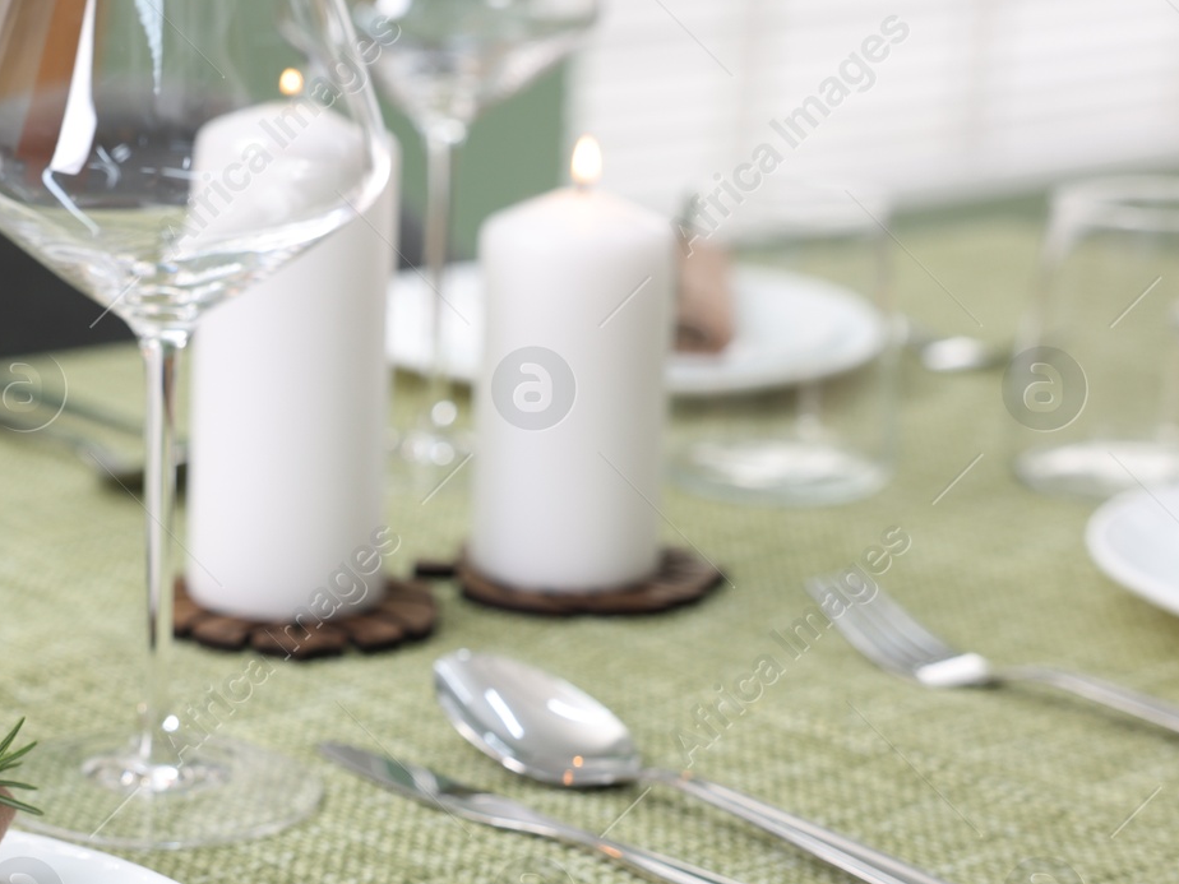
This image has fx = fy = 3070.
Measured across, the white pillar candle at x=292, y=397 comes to 7 centimeters.
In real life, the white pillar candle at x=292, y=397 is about 17 centimeters long.
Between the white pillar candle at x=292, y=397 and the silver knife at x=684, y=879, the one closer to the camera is the silver knife.
